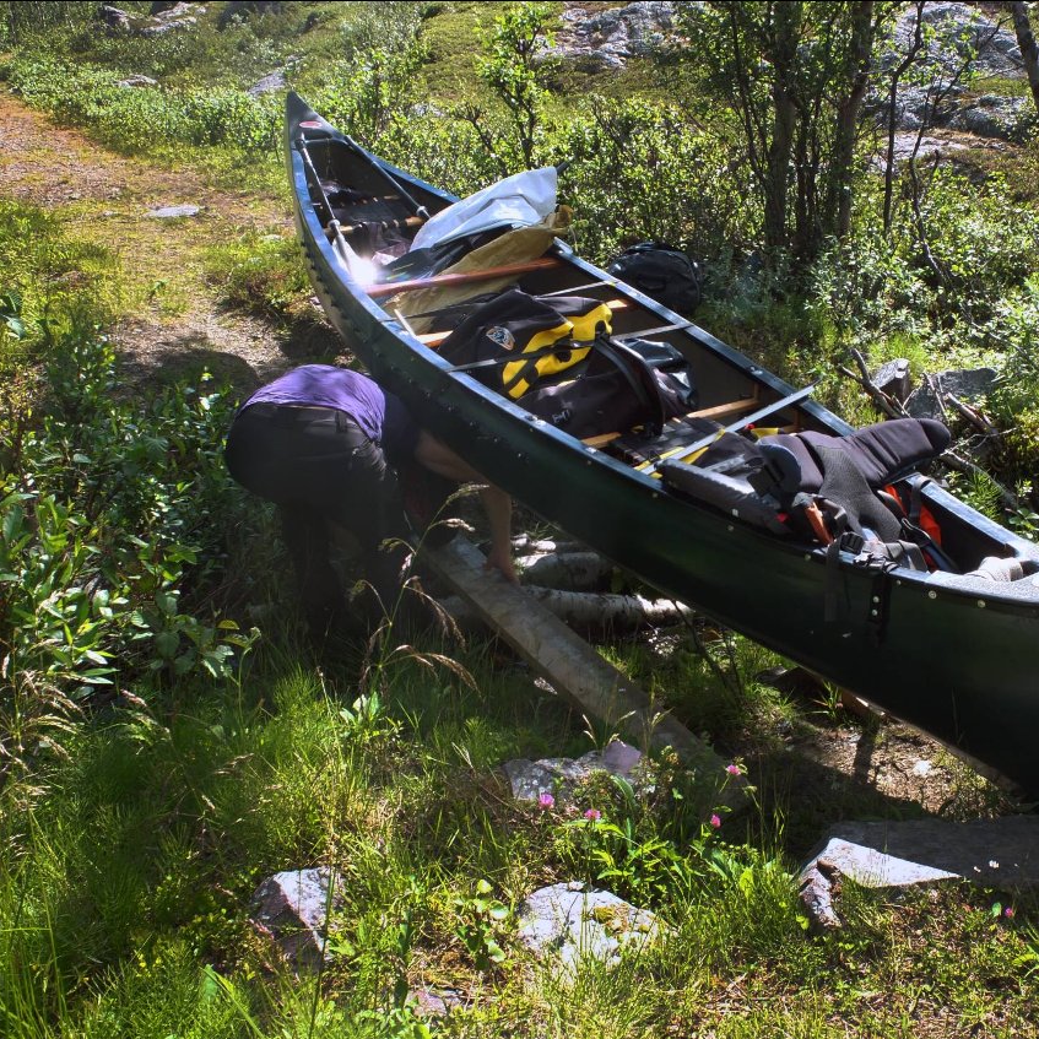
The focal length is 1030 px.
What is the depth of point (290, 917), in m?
2.82
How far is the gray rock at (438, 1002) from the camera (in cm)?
264.8
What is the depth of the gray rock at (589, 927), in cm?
285.7
